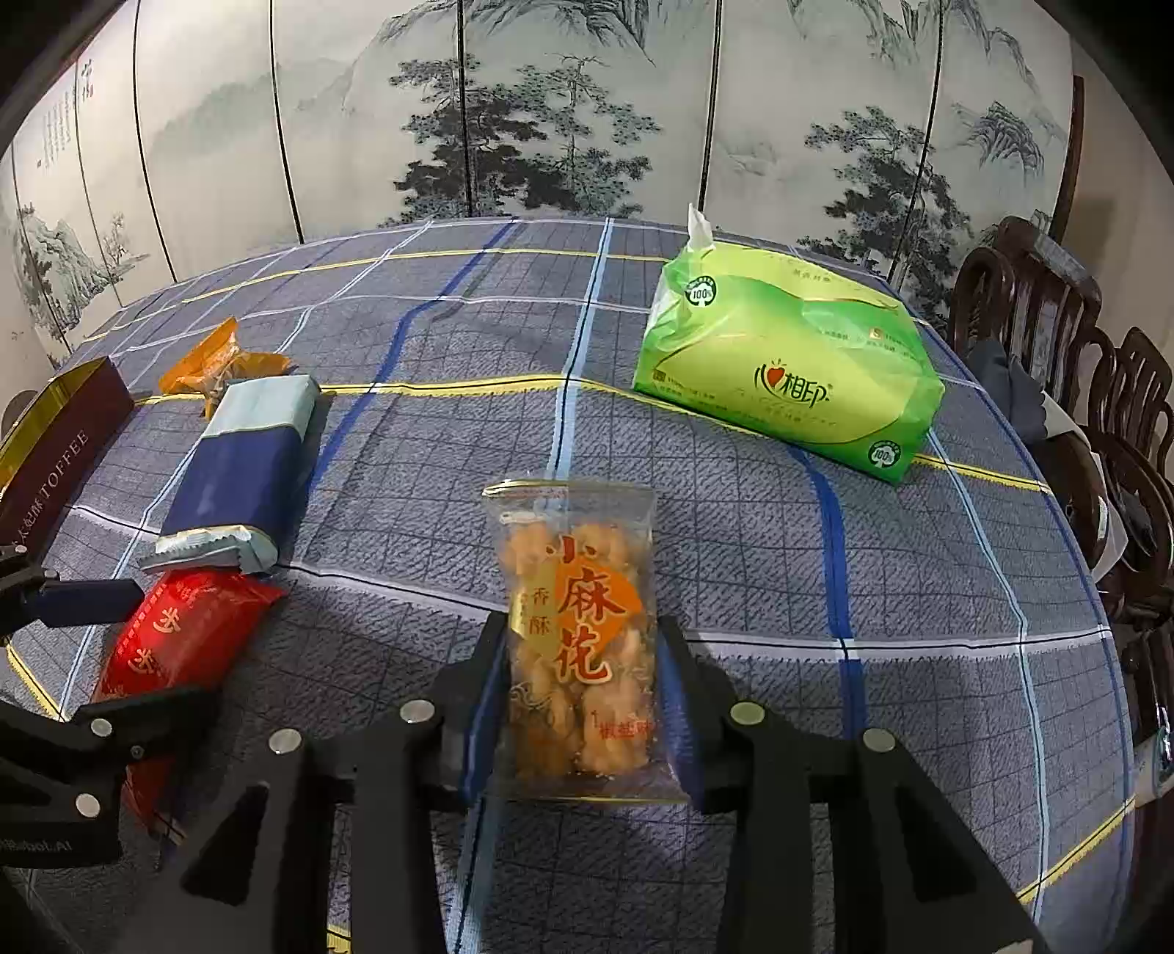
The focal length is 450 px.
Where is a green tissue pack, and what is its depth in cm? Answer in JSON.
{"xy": [760, 339], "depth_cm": 15.9}
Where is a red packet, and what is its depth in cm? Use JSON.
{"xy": [197, 621], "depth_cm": 10.4}
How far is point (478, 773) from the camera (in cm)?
7.0
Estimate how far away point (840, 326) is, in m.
0.151
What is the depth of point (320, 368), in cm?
22.4
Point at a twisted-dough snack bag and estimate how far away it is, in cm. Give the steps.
Position in the image: (572, 541)
Edges: (511, 637), (653, 636)
Size in the image = sqrt((653 - 511)**2 + (637 - 636)**2) = 142 px
Physical size ~ 3.5 cm
Depth = focal length * physical size / size in the image = 450 * 3.5 / 142 = 11.1 cm
